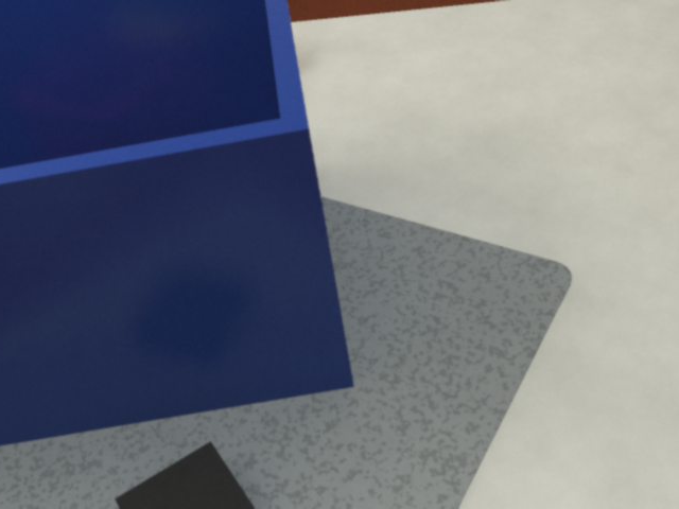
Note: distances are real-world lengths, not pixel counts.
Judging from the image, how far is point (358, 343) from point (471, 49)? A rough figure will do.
417 millimetres.
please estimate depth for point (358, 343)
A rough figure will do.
601 millimetres.
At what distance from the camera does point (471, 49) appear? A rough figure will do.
879 millimetres.
